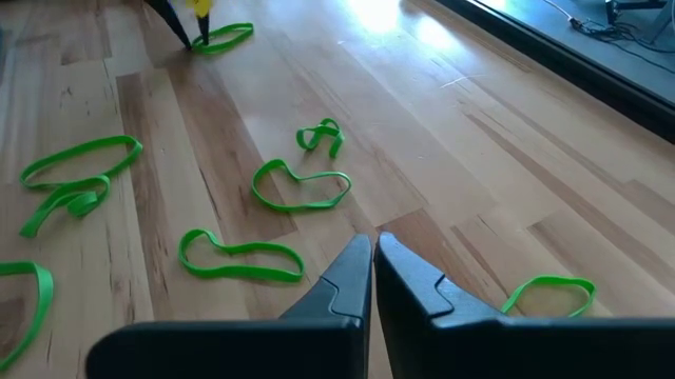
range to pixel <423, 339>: 61 mm
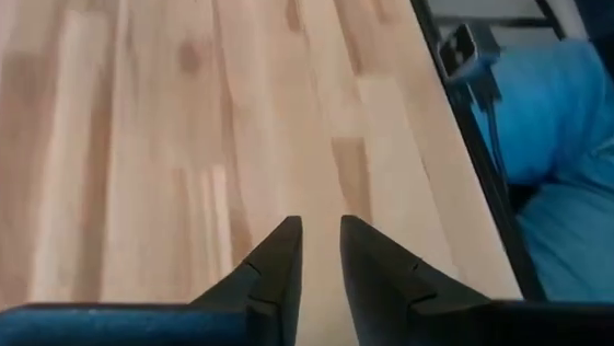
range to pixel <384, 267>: 72 mm
